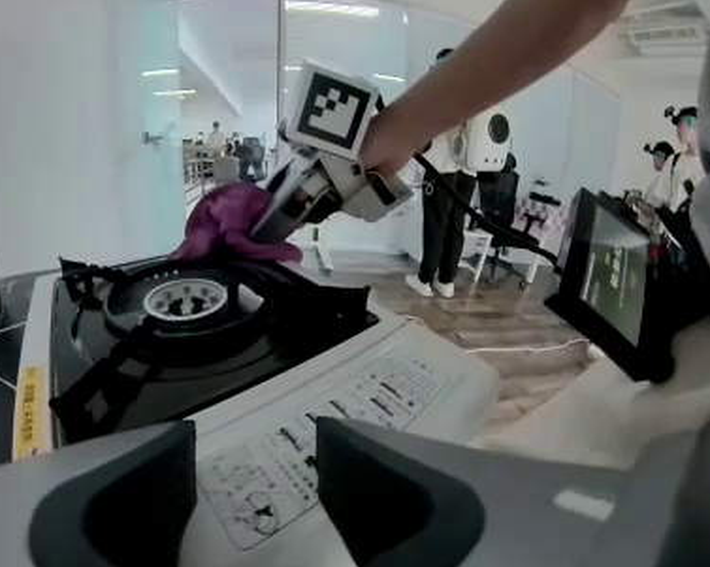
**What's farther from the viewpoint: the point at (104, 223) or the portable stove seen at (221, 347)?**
point at (104, 223)

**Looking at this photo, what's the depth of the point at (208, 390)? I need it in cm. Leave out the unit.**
12.6

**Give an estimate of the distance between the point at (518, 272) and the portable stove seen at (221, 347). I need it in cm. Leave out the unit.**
344.0

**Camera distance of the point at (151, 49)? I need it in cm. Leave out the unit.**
124.1

